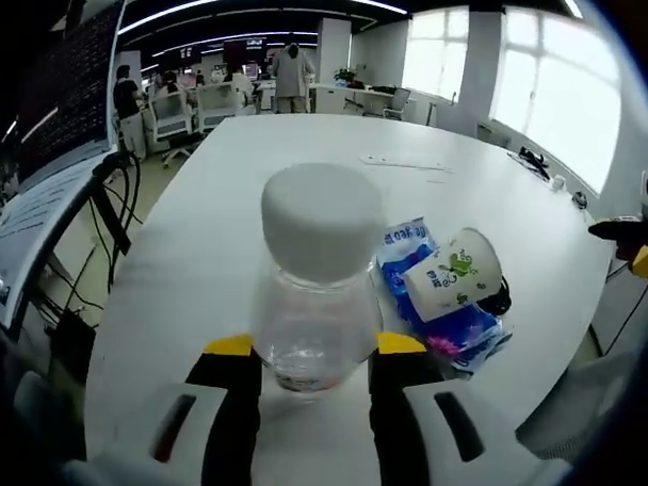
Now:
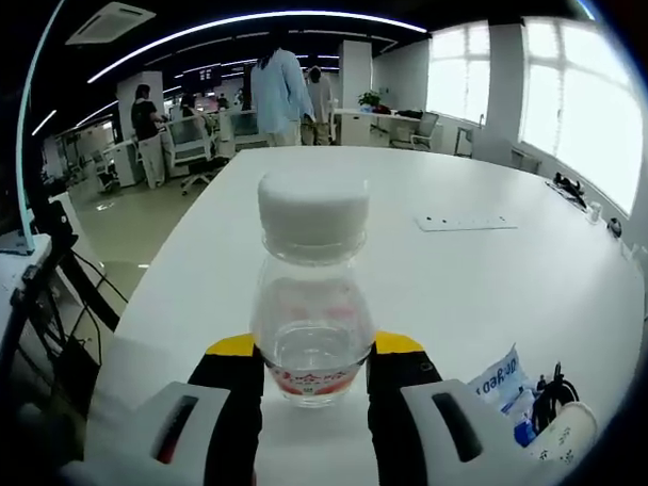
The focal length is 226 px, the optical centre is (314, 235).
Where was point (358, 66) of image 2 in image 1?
[336, 43]
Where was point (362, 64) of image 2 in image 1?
[341, 41]
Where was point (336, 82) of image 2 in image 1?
[313, 58]
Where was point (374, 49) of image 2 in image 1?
[353, 27]
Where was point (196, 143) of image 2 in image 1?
[178, 118]
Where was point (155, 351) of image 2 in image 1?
[175, 229]
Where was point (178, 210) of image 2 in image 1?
[159, 184]
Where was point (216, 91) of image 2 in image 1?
[194, 68]
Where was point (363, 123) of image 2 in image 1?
[338, 96]
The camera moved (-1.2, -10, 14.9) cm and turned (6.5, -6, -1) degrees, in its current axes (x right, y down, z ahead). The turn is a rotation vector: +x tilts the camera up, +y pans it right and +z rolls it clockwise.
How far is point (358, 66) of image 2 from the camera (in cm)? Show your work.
Match in image 1: (336, 43)
Lens distortion: too large to triangulate
Depth by eye ≈ 449.8 cm
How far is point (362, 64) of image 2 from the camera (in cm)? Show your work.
Match in image 1: (341, 41)
Lens distortion: too large to triangulate
Depth by eye ≈ 447.0 cm
